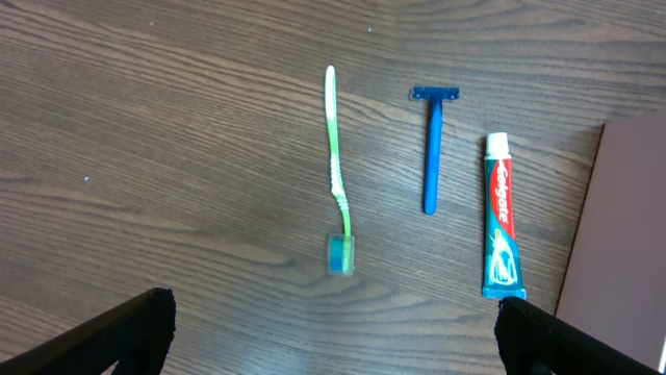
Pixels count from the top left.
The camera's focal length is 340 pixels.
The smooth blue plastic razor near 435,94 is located 251 millimetres from the end effector's fingertips.
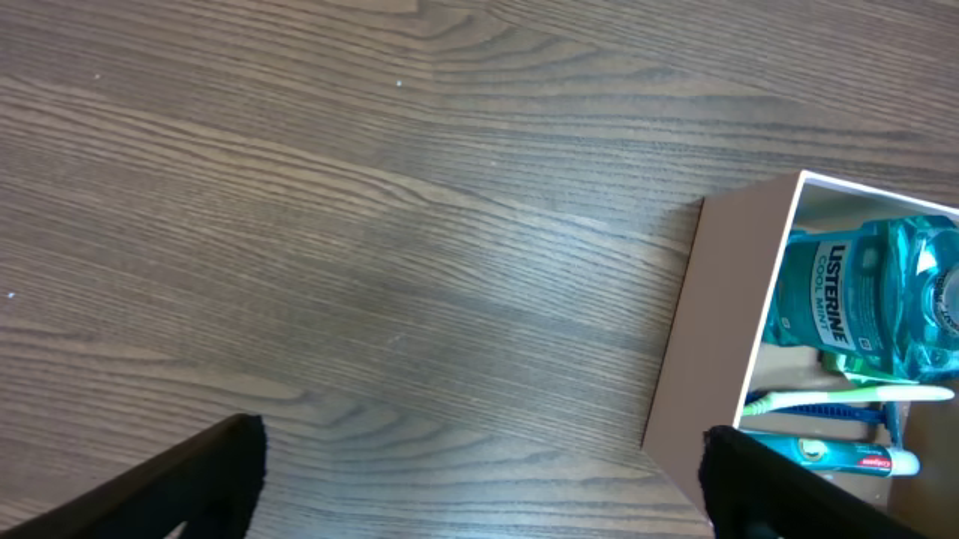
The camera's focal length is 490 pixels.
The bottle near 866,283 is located 230 millimetres from the end effector's fingertips.
